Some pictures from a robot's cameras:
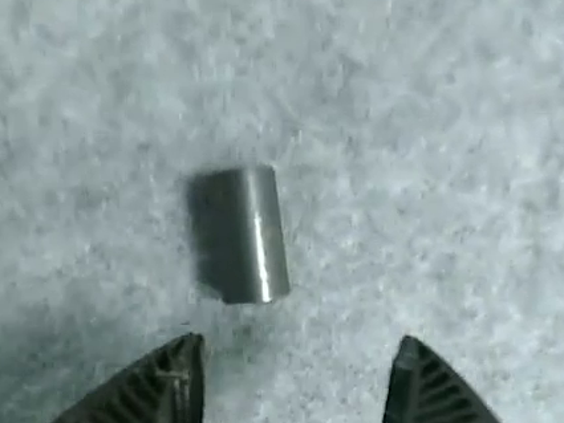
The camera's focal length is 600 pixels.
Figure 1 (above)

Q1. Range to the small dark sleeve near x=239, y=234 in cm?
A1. The depth is 14.8 centimeters.

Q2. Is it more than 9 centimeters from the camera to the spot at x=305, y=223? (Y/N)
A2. Y.

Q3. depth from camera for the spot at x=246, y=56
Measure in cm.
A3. It's about 16.3 centimeters away.

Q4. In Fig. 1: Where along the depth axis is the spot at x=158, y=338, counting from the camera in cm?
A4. Somewhere near 15.8 centimeters.

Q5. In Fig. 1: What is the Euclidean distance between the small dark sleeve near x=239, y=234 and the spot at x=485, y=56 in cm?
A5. roughly 8.3 centimeters

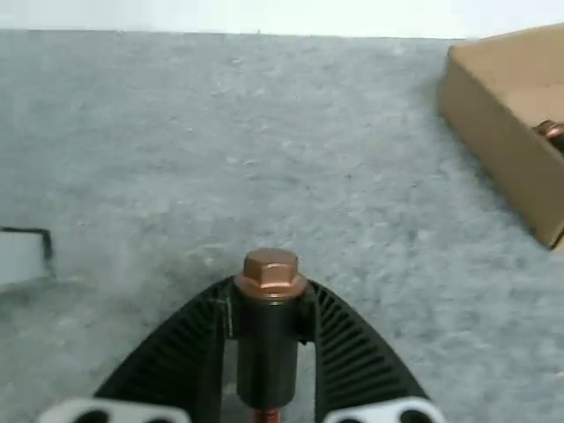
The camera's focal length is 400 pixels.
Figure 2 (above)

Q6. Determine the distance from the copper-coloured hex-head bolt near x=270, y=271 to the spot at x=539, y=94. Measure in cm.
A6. Just about 30.3 centimeters.

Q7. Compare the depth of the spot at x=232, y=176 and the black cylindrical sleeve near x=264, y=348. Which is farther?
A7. Probably the spot at x=232, y=176.

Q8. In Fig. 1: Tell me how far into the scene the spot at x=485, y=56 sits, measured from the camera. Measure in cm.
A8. It's 16.8 centimeters away.

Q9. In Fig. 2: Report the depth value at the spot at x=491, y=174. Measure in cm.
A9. Somewhere near 26.1 centimeters.

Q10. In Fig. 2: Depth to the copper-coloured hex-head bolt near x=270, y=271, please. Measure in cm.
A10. That's 11.6 centimeters.

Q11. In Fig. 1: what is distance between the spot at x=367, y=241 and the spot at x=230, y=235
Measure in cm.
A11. I get 3.9 centimeters.

